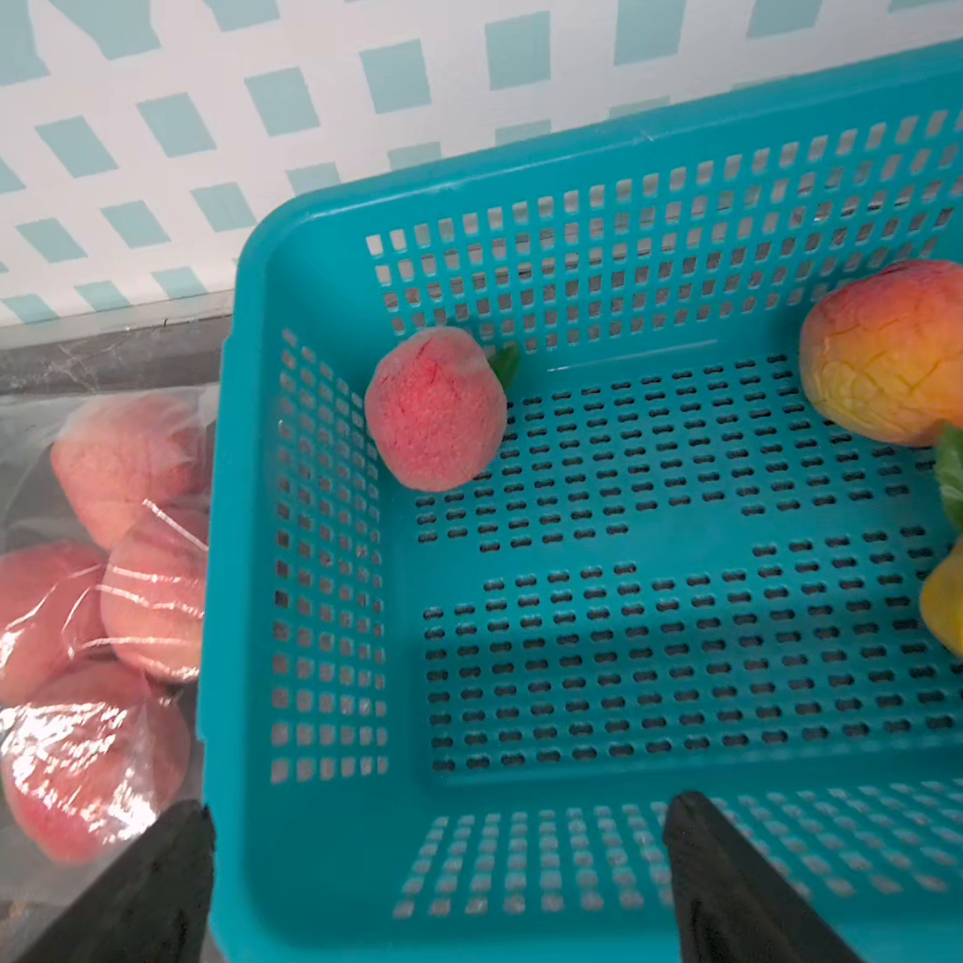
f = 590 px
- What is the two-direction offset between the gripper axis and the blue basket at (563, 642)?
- Aligning the claw with the blue basket at (563, 642) in gripper coordinates takes 57 mm to the right and 83 mm down.
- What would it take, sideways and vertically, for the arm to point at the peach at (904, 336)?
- That's 177 mm to the right and 43 mm up.
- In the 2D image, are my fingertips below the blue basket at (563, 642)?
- Yes.
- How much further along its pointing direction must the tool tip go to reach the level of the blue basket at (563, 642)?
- 157 mm along the approach axis.
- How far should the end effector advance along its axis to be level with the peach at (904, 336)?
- 170 mm ahead.
